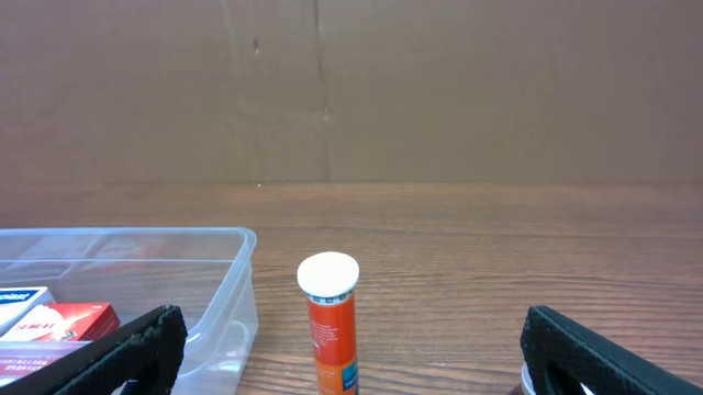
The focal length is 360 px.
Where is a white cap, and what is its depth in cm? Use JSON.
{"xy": [327, 272], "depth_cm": 19.8}
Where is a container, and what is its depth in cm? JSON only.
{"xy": [137, 268], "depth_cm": 34.5}
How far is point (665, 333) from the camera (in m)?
0.312
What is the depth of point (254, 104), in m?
0.595
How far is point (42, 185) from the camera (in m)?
0.696
